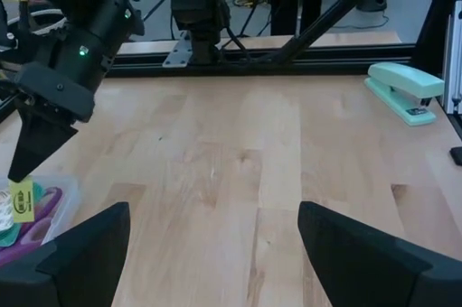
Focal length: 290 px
What's the biggest dimension of the tiny yellow block? In mm, please. A rough figure will do. Tell me briefly. It measures roughly 42 mm.
